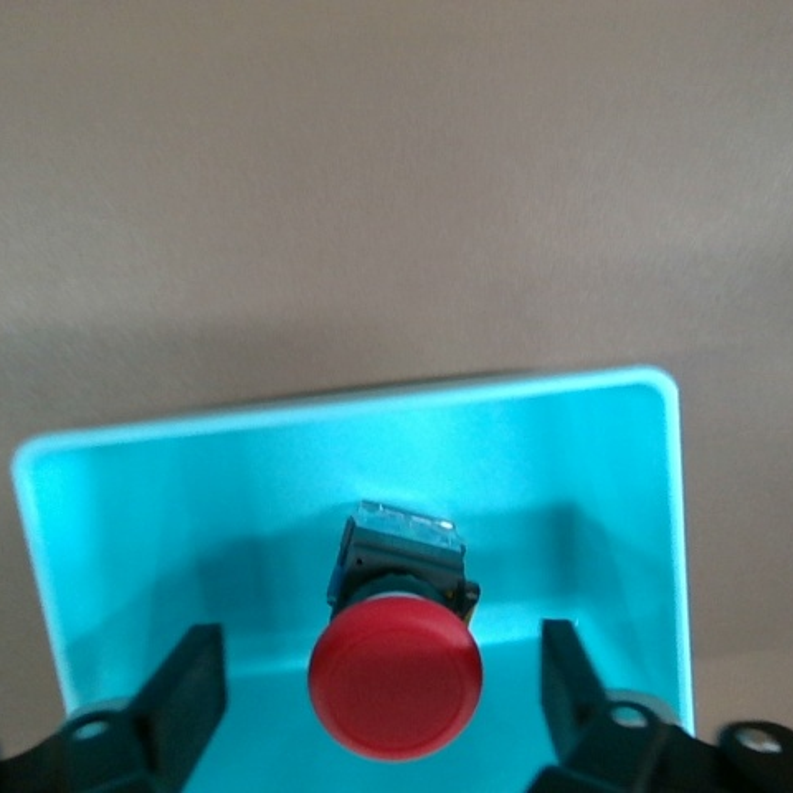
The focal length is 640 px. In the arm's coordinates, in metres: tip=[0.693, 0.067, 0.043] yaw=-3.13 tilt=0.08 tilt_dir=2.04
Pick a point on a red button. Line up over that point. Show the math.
Red button: pixel (395, 681)
Spot straight below the gripper: (384, 645)
Offset right in the image: about 0.004 m
Offset up in the image: about 0.008 m, after correcting for the viewing angle (in raw pixels, the point is below the landing spot)
Image right, in the arm's axes = (cos(yaw), sin(yaw)) = (cos(-3.13), sin(-3.13)) = (-1.000, -0.012)
Image up, in the arm's axes = (-sin(yaw), cos(yaw)) = (0.012, -1.000)
Move = offset right * image right + offset up * image up = 0.004 * (-1.000, -0.012) + 0.008 * (0.012, -1.000) = (-0.004, -0.008) m
Goal = tip + move = (0.693, 0.067) + (-0.004, -0.008) = (0.689, 0.059) m
Length of the move = sqrt((-0.004)^2 + (-0.008)^2) = 0.009 m
Lined up already (within 0.02 m)? 0.009 < 0.02, so yes
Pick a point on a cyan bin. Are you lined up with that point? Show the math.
Cyan bin: pixel (141, 514)
Spot straight below the gripper: (384, 645)
Offset right in the image: about -0.067 m
Offset up in the image: about 0.031 m
Image right, in the arm's axes = (cos(yaw), sin(yaw)) = (cos(-3.13), sin(-3.13)) = (-1.000, -0.012)
Image up, in the arm's axes = (-sin(yaw), cos(yaw)) = (0.012, -1.000)
Move = offset right * image right + offset up * image up = -0.067 * (-1.000, -0.012) + 0.031 * (0.012, -1.000) = (0.067, -0.030) m
Goal = tip + move = (0.693, 0.067) + (0.067, -0.030) = (0.760, 0.037) m
Length of the move = sqrt(0.067^2 + (-0.030)^2) = 0.073 m
Lined up (within 0.02 m)? 0.073 >= 0.02, so no
